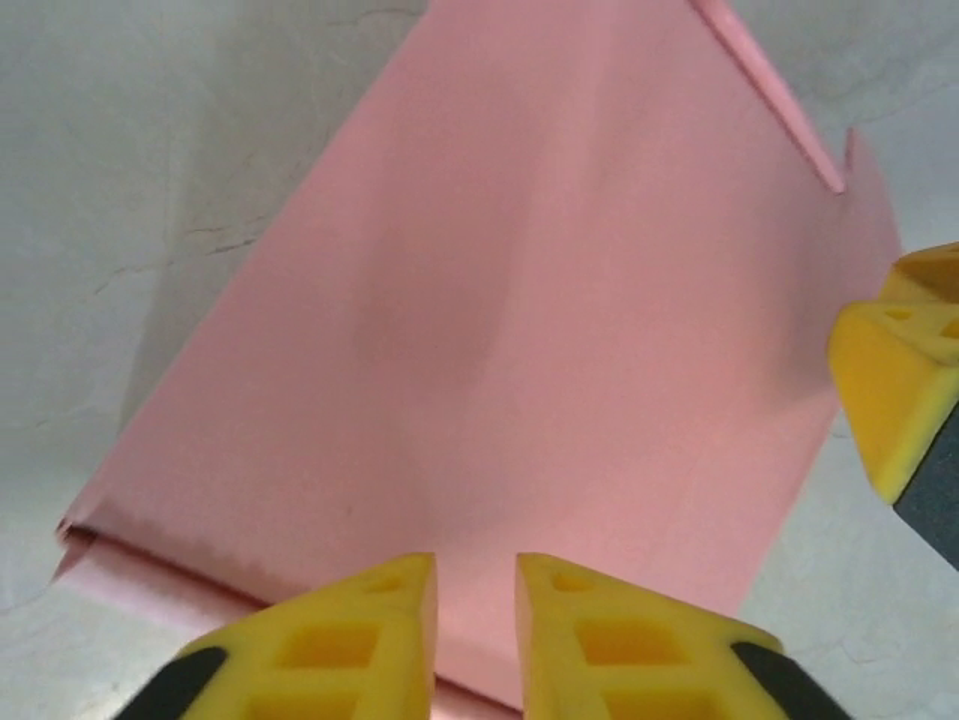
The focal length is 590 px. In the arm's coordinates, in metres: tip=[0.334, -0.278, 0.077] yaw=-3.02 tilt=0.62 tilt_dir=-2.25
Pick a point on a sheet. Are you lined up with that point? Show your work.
Sheet: at (493, 330)
Going straight down, the gripper lands at: (369, 500)
Gap right in the picture ~ 0.012 m
Gap up in the picture ~ 0.041 m
Picture right, in the arm's axes = (cos(yaw), sin(yaw)) = (cos(-3.02), sin(-3.02)) = (-0.993, -0.121)
Picture up, in the arm's axes = (-sin(yaw), cos(yaw)) = (0.121, -0.993)
Move = gap right * picture right + gap up * picture up = 0.012 * (-0.993, -0.121) + 0.041 * (0.121, -0.993) = (-0.007, -0.042) m
Target = tip + move = (0.334, -0.278) + (-0.007, -0.042) = (0.327, -0.320) m
Distance to move = sqrt((-0.007)**2 + (-0.042)**2) = 0.043 m
Lined up (within 0.02 m)? 0.043 >= 0.02, so no
